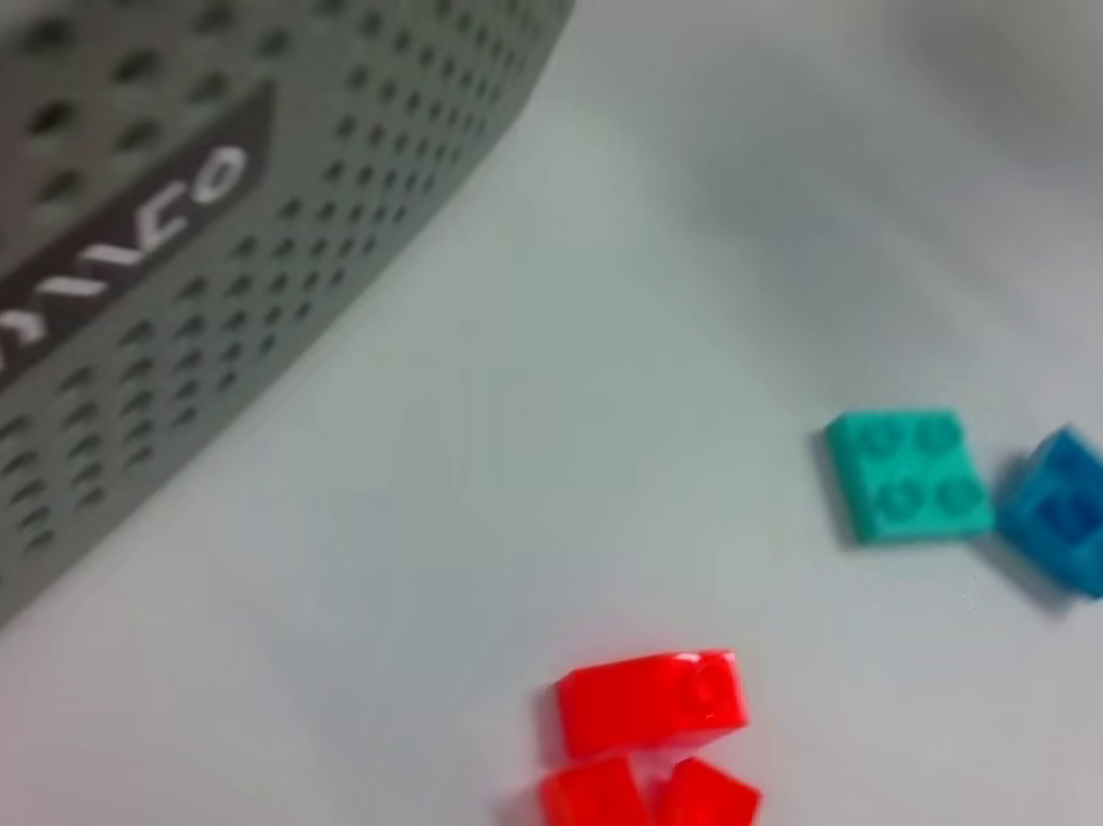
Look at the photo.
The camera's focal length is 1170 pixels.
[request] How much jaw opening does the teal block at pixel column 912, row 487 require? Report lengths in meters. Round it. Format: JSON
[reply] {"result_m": 0.03}
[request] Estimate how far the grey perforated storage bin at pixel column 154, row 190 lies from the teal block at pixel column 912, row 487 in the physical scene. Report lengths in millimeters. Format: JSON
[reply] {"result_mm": 198}
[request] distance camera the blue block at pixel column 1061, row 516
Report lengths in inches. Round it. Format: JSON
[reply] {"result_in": 11}
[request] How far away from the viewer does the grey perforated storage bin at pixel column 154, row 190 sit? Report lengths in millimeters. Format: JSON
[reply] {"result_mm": 134}
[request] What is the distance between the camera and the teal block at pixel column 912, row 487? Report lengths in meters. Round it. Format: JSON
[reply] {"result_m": 0.27}
